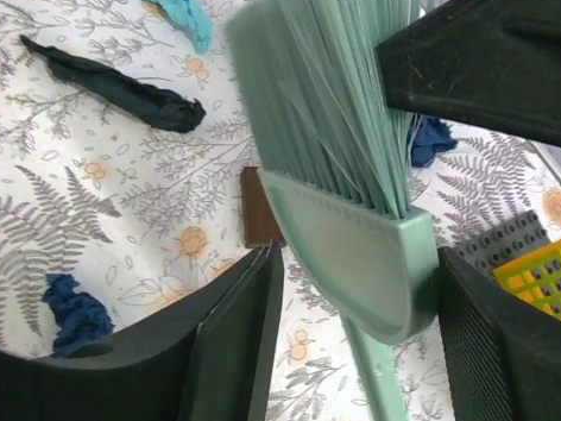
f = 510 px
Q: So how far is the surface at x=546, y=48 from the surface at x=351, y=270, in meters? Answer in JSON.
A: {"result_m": 0.076}
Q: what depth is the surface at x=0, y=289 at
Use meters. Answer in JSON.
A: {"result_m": 0.333}
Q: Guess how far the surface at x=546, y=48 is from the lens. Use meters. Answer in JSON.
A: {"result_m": 0.103}
